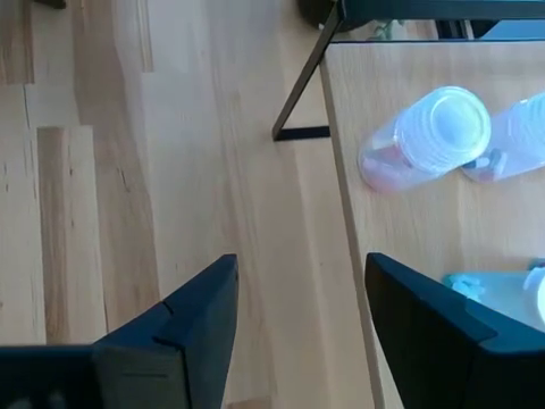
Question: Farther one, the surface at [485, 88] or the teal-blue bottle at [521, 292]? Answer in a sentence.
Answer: The surface at [485, 88] is the farther one.

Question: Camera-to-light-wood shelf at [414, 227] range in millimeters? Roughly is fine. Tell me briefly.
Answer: Estimated at 199mm.

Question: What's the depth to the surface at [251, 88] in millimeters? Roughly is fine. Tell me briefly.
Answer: Estimated at 349mm.

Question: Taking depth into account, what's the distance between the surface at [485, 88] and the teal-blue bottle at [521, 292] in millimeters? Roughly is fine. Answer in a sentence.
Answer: It comes to 134mm.

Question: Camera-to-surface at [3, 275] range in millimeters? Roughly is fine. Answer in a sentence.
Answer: It's about 284mm away.

